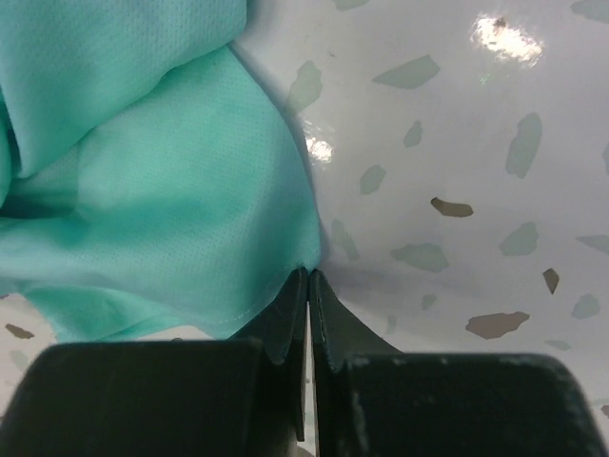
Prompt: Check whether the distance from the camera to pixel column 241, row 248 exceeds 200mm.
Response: Nope

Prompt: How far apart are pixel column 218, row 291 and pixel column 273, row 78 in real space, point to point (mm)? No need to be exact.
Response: 77

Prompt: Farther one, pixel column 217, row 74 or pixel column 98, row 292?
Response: pixel column 98, row 292

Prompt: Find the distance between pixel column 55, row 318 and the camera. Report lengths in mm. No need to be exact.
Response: 172

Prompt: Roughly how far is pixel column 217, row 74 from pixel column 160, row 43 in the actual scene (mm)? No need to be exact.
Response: 21

